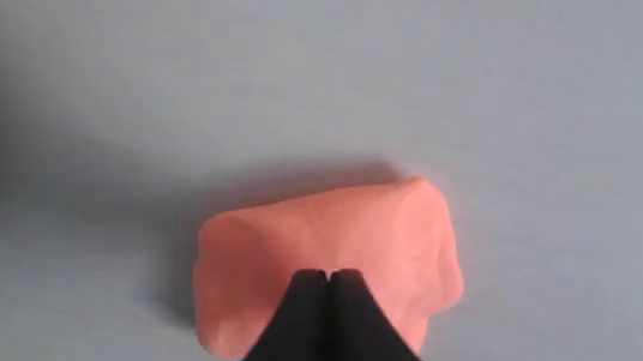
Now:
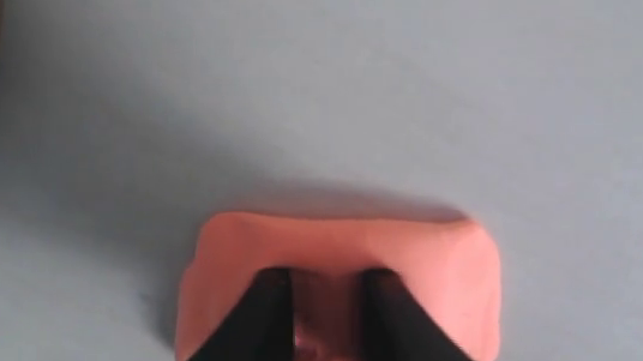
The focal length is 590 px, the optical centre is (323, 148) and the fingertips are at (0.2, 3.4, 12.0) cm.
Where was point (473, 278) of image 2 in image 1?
[422, 228]
